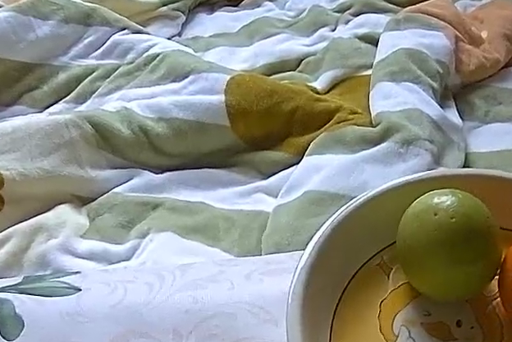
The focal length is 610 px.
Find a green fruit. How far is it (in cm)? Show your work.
Location: (450, 256)
Edges: (437, 191), (457, 299)
Apparent span = √((457 − 437)² + (299 − 191)²) = 110 px
Real span ≈ 5.1 cm
Depth = focal length × real span / apparent span = 610 × 5.1 / 110 = 28.3 cm
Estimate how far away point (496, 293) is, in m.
0.30
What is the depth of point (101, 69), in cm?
75.3
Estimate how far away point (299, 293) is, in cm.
26.7
